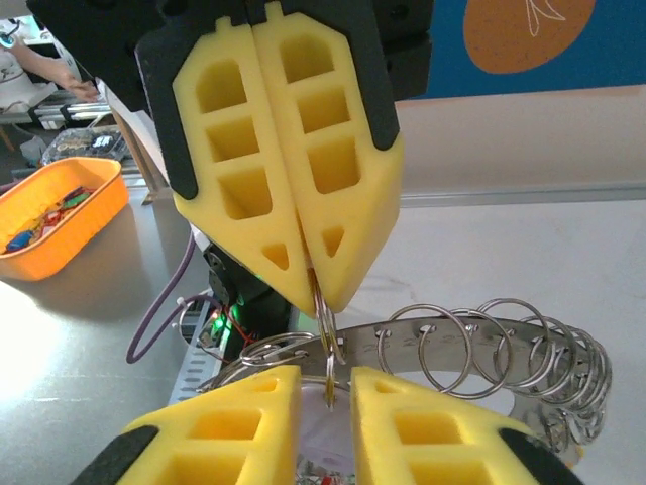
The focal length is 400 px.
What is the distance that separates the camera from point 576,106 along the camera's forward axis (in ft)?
1.965

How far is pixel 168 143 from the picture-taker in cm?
8.5

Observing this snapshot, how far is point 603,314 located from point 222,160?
1.655 ft

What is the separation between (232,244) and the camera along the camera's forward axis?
0.274ft

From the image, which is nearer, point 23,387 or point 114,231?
point 23,387

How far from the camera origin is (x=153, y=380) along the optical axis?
44.1 cm

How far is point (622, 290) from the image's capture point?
1.532ft

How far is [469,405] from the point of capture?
0.072 meters

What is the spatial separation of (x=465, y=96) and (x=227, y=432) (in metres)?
0.631

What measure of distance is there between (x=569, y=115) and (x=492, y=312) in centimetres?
36.6

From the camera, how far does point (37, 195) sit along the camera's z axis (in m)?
0.676

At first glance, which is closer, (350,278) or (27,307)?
(350,278)

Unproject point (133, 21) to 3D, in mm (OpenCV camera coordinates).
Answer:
(-47, -55, 98)

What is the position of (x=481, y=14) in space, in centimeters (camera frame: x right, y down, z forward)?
(21.4, -30.2, 52.2)

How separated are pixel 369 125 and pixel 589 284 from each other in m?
0.513

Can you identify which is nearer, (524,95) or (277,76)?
(277,76)

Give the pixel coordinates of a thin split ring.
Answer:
(329, 349)

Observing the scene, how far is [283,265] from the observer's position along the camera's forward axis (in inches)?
3.39
